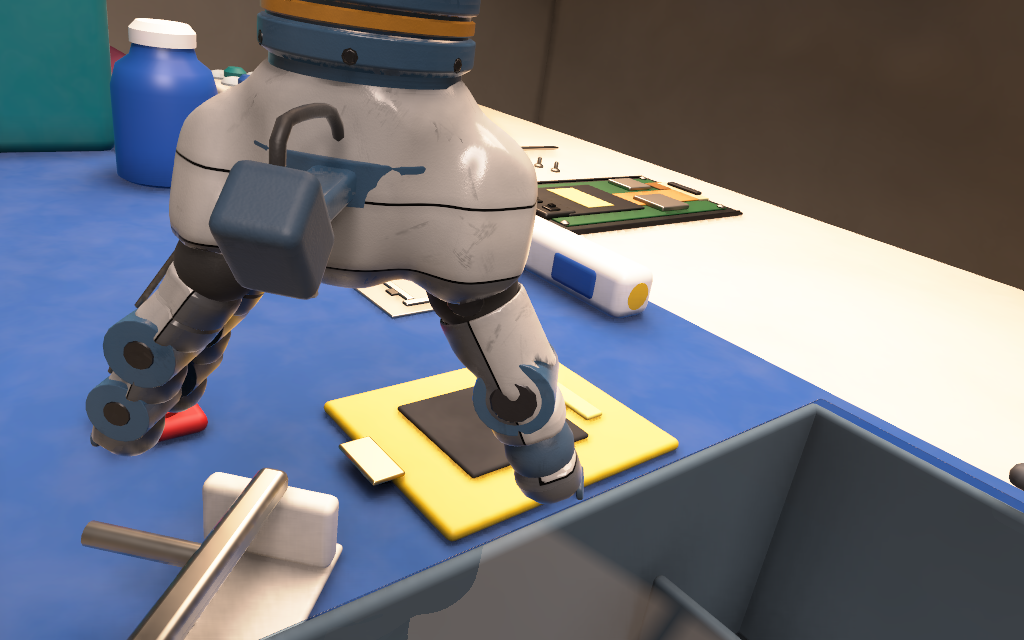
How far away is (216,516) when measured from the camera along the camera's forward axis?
0.332 meters

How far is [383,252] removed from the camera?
206 millimetres

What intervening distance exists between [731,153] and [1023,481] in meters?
2.904

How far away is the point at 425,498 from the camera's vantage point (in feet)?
1.279

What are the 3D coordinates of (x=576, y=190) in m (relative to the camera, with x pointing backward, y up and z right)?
(-1.065, 0.183, 0.091)

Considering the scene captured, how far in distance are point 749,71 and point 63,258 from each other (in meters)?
2.720

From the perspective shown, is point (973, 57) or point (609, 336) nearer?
point (609, 336)

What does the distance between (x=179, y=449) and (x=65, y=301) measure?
0.218m

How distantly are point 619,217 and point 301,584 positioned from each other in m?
0.740

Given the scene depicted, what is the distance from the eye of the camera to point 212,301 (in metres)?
0.223

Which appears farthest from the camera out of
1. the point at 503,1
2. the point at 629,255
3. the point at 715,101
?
the point at 503,1

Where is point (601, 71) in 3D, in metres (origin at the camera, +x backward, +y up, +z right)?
(-3.419, 1.130, 0.407)

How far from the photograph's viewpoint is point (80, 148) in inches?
35.69

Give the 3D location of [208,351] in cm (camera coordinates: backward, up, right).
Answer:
(-26.6, -1.1, -10.7)

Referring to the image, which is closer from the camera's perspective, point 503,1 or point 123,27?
point 123,27

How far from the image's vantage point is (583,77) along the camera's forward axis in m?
3.509

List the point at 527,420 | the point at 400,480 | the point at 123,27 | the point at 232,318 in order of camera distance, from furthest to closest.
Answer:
the point at 123,27 → the point at 400,480 → the point at 232,318 → the point at 527,420

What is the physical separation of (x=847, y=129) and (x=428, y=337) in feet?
8.063

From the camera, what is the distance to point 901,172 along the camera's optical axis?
2.487 metres

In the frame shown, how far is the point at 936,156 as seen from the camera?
2.397 metres

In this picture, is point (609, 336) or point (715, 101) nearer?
point (609, 336)

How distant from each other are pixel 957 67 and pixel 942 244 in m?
0.545

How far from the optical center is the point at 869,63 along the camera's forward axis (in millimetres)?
2511
